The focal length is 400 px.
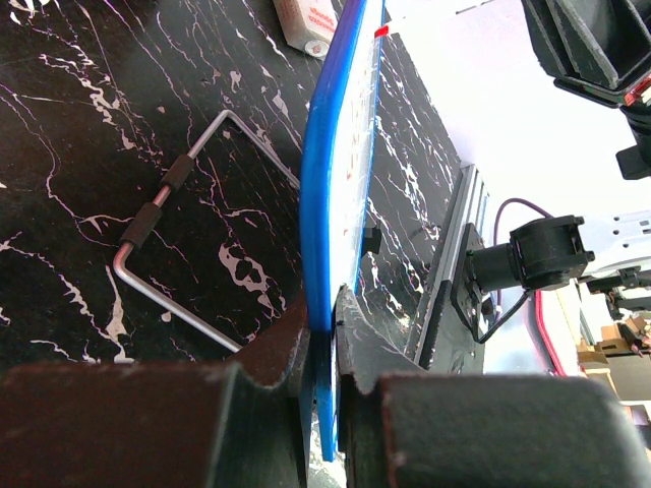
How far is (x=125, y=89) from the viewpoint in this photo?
22.2cm

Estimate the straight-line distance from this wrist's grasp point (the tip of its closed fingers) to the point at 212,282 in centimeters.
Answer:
10.5

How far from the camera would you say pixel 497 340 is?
0.612 meters

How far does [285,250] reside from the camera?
0.289m

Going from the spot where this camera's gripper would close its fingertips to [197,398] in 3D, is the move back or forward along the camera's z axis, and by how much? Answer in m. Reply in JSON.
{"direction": "back", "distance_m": 0.115}

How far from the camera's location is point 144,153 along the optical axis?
0.221 meters

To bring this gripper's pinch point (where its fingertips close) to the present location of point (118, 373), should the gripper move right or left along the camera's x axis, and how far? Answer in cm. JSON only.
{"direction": "left", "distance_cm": 1.6}

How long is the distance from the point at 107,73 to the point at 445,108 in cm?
65.6

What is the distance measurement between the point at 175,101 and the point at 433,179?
1.403ft

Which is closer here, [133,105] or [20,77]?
[20,77]

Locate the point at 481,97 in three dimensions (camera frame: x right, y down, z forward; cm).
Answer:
(28.8, -28.0, 73.3)

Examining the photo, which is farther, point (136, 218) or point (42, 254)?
point (136, 218)

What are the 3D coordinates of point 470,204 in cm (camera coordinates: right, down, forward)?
(24.3, -7.3, 67.0)

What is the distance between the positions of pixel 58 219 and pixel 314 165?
15.8 centimetres

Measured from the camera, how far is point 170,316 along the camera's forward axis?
0.206 meters

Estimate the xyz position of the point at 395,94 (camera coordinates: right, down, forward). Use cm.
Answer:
(9.7, -21.8, 56.0)

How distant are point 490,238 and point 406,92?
1.086 ft

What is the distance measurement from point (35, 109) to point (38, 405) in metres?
0.202

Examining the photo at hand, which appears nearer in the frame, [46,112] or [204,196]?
[46,112]

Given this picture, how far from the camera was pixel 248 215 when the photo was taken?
270 millimetres

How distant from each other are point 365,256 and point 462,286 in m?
0.207

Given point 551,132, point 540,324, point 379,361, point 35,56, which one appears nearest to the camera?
point 379,361

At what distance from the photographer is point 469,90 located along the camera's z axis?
73.3 centimetres

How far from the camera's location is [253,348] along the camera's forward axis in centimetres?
9.3

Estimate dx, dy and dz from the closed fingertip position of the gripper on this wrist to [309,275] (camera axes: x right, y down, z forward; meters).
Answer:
(-0.002, -0.013, -0.058)

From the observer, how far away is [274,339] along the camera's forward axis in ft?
0.324

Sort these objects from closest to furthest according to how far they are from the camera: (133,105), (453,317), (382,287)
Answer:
(133,105)
(382,287)
(453,317)
